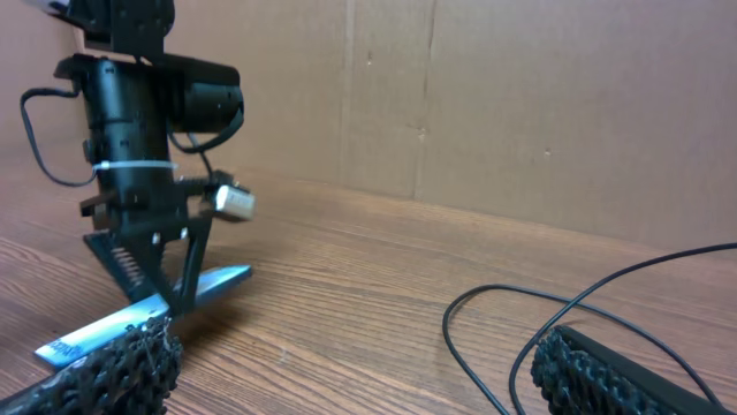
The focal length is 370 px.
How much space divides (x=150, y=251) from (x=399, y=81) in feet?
1.51

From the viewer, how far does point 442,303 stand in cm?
40.3

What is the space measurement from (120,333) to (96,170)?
127 millimetres

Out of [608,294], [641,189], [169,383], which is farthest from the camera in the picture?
[641,189]

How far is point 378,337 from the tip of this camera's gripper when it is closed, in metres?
0.28

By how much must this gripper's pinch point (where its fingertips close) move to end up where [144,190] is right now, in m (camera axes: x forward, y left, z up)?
(0.180, 0.163, 0.046)

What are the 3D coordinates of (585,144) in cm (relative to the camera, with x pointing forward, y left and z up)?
(53.4, -31.7, 8.8)

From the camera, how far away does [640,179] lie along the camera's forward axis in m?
0.52

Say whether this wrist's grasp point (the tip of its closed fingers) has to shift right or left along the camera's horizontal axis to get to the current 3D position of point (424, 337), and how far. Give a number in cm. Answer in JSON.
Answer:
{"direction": "right", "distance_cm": 5.7}

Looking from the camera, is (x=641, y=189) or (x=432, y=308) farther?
(x=641, y=189)

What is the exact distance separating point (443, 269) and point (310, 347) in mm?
200

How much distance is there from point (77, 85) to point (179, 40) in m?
0.52

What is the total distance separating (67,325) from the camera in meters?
0.35

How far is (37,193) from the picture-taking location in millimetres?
629

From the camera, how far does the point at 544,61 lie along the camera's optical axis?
1.702 feet

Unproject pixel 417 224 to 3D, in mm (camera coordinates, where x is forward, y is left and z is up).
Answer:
(575, -80, -28)

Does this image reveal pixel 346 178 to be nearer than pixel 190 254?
No

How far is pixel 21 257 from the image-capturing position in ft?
1.48

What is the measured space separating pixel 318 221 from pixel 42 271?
33.8 cm

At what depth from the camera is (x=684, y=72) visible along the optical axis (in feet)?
1.53

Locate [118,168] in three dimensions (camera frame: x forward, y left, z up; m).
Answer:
(0.281, 0.187, 0.028)

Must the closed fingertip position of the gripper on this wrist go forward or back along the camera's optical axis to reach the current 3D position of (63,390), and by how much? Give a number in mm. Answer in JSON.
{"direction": "back", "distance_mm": 34}

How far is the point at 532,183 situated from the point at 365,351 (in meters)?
0.39

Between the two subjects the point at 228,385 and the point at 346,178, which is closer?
the point at 228,385

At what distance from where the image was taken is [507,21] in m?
0.52

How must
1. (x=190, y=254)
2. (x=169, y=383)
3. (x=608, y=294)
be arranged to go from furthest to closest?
(x=608, y=294), (x=190, y=254), (x=169, y=383)

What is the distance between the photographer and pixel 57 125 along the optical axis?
0.90 m
